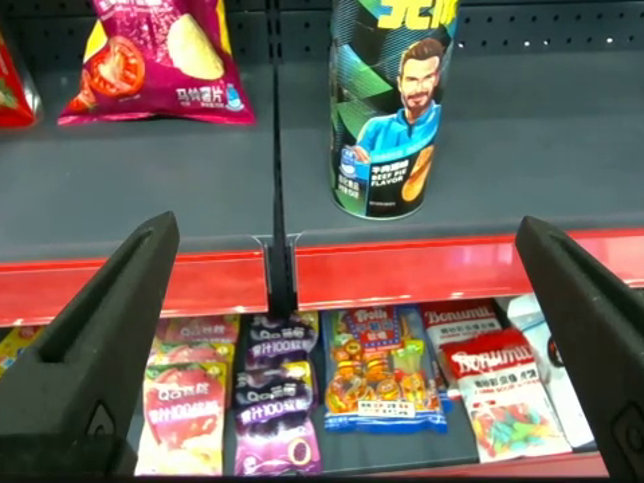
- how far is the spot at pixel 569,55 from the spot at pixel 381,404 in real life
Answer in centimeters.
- roughly 48.2 cm
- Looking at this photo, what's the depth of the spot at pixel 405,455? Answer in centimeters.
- Estimated at 56.0 cm.
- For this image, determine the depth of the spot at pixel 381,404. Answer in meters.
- About 0.584 m from the camera.
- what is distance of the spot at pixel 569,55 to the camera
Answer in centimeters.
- 50.3 cm from the camera.
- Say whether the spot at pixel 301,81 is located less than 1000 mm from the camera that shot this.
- Yes
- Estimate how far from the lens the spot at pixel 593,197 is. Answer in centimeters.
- Maybe 30.1 cm.
